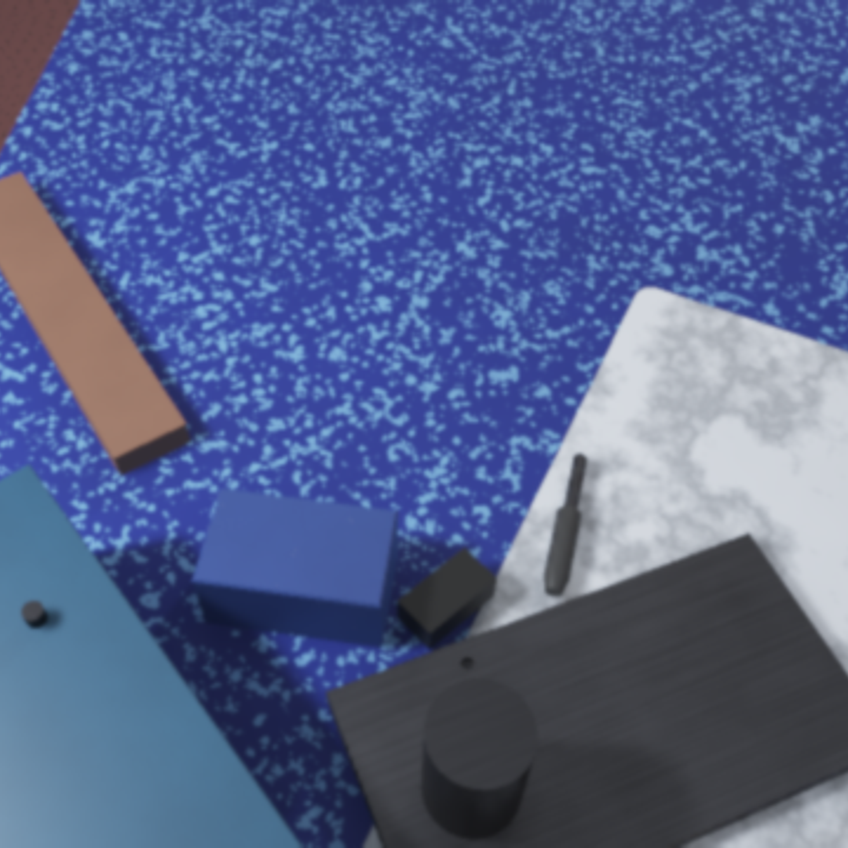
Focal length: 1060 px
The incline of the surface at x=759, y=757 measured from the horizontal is 0 degrees.
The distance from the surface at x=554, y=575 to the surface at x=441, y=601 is 4.7cm.
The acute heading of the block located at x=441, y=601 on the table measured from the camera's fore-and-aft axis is 46 degrees.
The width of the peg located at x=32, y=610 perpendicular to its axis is 0.7cm.
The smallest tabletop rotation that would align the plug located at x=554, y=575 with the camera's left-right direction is 76 degrees.
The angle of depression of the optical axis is 53 degrees.
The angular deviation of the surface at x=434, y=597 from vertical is 90 degrees.
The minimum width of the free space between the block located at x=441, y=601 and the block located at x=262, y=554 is 0.4cm.
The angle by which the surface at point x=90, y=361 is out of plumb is 90 degrees.
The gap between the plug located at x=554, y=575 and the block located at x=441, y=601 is 1.9cm.
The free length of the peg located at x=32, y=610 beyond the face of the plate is 0.6cm.
